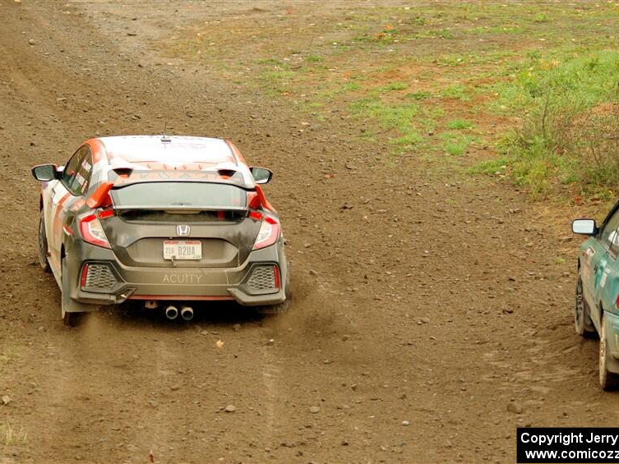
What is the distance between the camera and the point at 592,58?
146ft

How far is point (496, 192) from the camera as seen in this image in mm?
33396

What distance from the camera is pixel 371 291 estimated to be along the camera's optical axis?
25.3 m

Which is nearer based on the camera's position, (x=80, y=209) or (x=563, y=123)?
(x=80, y=209)

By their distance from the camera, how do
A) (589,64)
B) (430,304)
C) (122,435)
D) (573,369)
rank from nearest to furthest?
(122,435) < (573,369) < (430,304) < (589,64)

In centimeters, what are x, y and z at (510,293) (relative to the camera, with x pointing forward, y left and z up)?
(2546, -215, -66)

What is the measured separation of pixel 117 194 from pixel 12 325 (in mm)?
1633

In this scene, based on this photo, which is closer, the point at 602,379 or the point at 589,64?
the point at 602,379

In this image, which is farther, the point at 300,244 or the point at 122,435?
the point at 300,244

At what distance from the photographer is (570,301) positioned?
2468 cm

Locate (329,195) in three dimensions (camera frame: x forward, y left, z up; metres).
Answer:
(33.19, -0.28, 0.52)

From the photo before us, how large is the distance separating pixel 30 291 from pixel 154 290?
3436 mm

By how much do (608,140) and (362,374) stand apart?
13.1 meters

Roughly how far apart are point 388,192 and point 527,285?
24.2ft

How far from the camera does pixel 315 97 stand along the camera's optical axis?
143 feet

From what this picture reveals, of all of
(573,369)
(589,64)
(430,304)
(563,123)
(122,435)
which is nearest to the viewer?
(122,435)

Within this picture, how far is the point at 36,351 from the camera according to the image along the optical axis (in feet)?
67.7

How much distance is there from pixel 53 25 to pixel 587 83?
51.3ft

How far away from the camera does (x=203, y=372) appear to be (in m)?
19.8

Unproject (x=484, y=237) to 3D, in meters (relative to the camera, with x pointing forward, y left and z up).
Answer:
(29.79, -2.20, -0.07)

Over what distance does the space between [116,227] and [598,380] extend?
192 inches

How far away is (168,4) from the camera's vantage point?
197 feet

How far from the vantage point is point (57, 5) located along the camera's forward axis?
5715 cm
